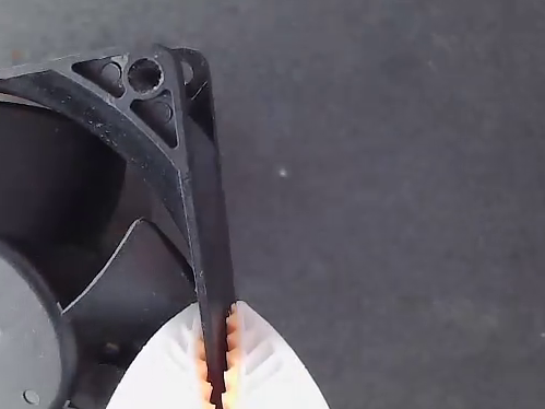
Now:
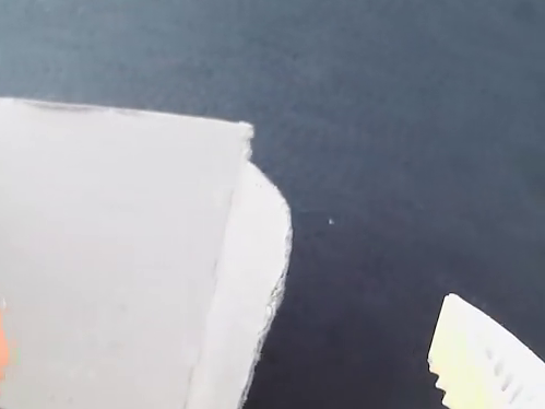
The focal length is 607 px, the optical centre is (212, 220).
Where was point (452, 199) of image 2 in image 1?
[162, 4]
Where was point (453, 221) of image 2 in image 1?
[166, 18]
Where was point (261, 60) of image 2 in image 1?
out of view
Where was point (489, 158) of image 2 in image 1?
out of view
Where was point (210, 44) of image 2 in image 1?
out of view
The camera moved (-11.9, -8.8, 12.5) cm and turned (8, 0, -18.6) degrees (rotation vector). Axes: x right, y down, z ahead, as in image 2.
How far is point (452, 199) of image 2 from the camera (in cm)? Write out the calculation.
Match in image 1: (162, 4)
Lens distortion: too large to triangulate
Estimated depth ≈ 29.2 cm
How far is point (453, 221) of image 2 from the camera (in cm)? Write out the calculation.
Match in image 1: (166, 18)
Lens distortion: too large to triangulate
Estimated depth ≈ 28.9 cm
